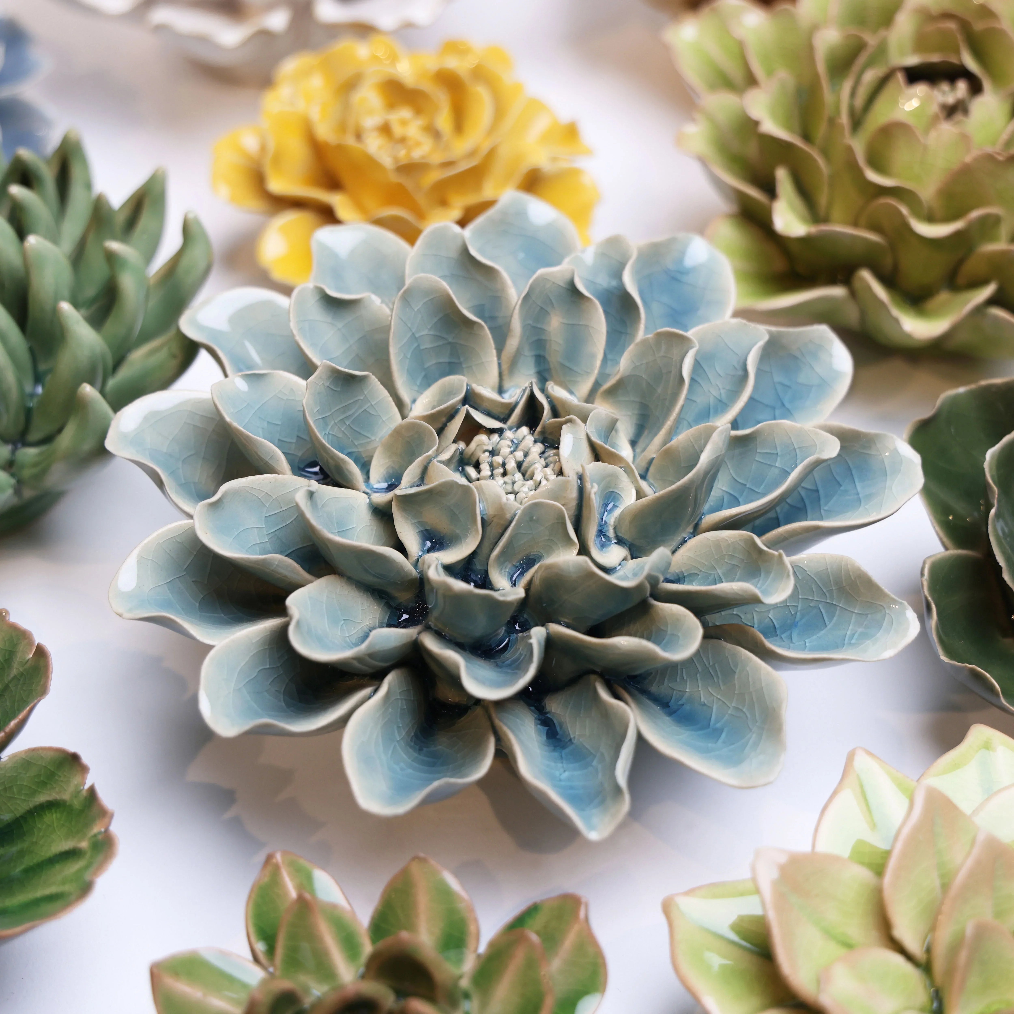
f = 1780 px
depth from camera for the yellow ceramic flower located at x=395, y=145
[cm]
The yellow ceramic flower located at x=395, y=145 sits about 34.9 centimetres away.
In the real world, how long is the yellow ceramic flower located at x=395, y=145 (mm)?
It's 71 millimetres long.
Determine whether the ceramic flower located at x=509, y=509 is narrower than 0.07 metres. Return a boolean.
False
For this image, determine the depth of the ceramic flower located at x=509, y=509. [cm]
About 26.2 centimetres.
